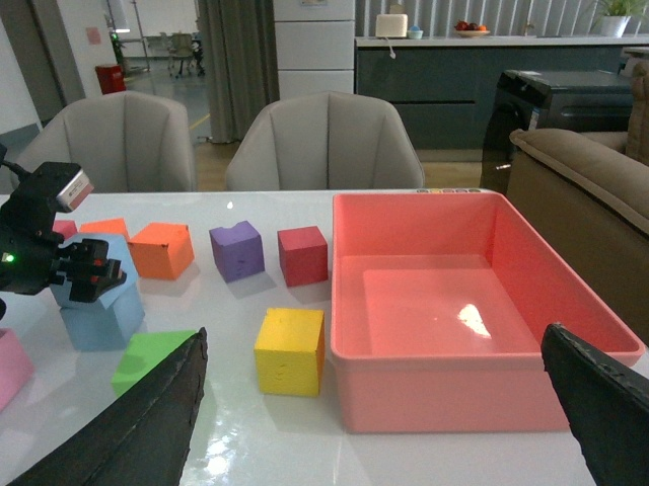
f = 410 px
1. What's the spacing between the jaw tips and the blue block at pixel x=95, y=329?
43.9 cm.
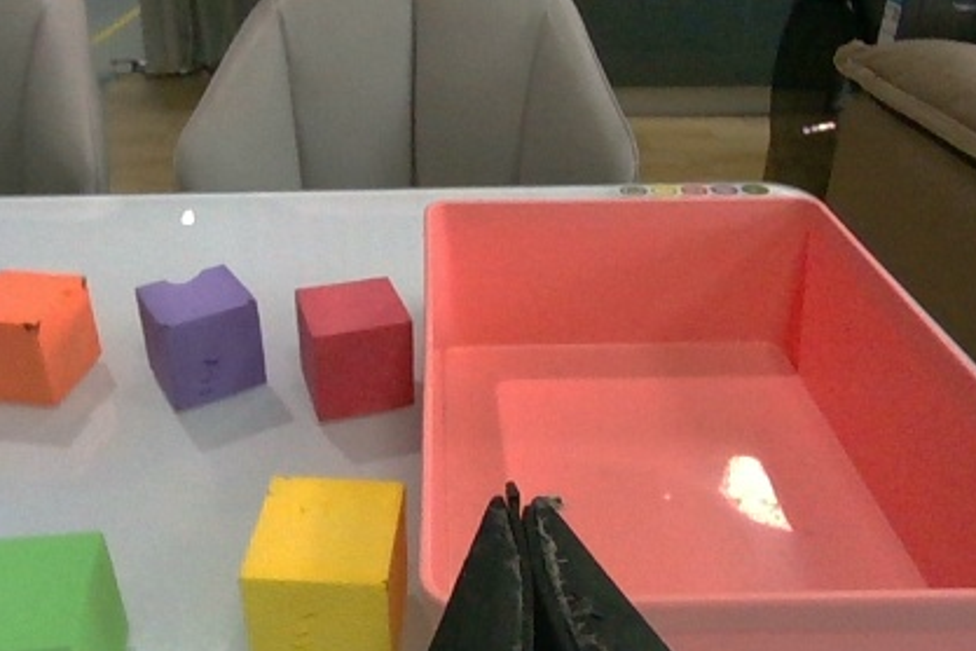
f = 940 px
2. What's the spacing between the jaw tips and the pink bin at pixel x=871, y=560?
42.1 cm.
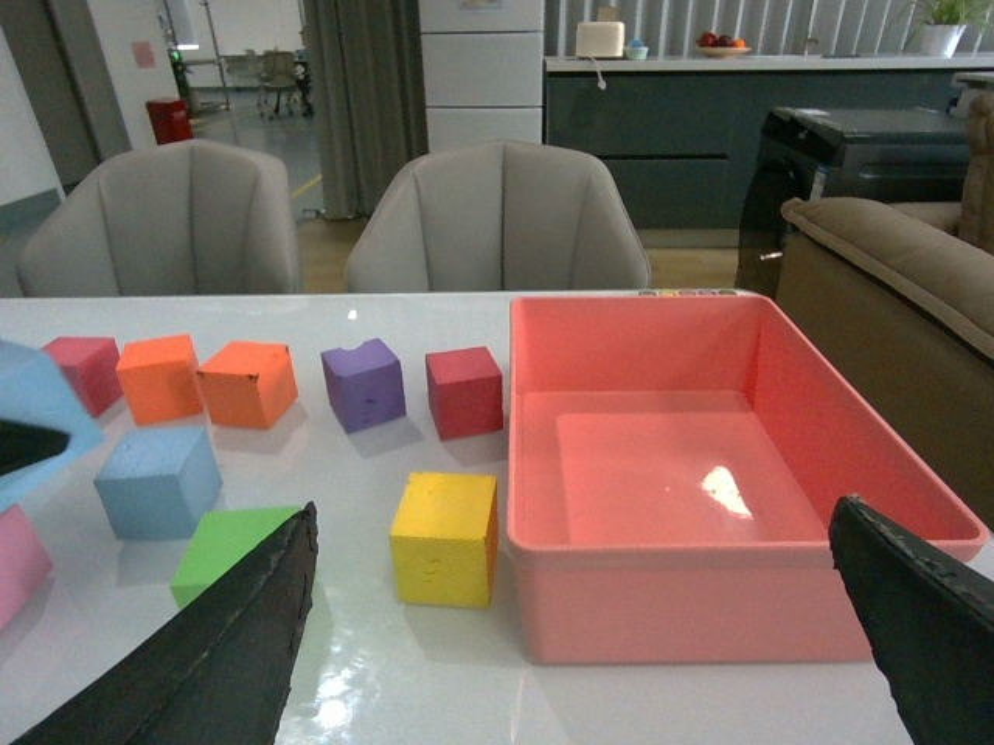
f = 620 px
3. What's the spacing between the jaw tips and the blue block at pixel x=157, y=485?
42.3 cm.
